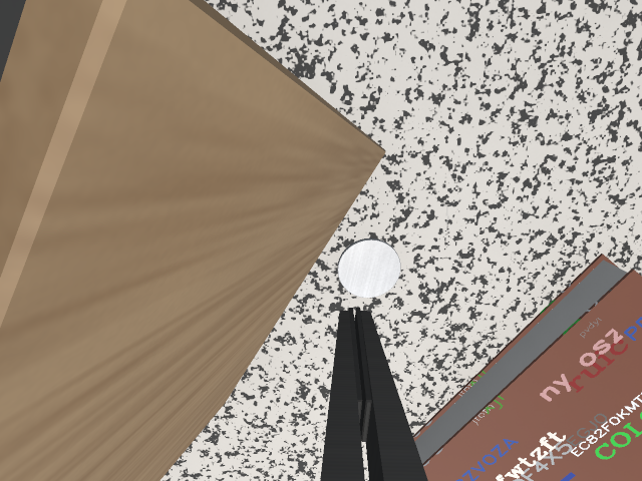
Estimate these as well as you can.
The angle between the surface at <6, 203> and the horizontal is 18 degrees.
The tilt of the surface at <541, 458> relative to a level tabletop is 0 degrees.
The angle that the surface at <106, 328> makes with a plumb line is 18 degrees.
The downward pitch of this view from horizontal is 71 degrees.
